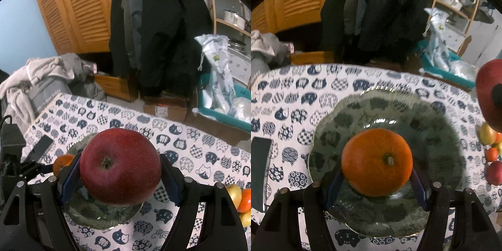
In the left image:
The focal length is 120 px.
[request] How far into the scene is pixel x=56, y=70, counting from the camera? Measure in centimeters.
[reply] The depth is 47.2 cm.
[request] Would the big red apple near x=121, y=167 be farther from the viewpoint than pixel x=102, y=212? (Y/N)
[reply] N
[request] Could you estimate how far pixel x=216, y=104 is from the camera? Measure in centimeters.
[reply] Around 41.1 cm.
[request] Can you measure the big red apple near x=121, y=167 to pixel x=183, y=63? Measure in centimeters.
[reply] Estimated: 56.5 cm.
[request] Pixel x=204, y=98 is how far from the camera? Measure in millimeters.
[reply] Depth: 444 mm.
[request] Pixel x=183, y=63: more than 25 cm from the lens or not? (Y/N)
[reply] Y
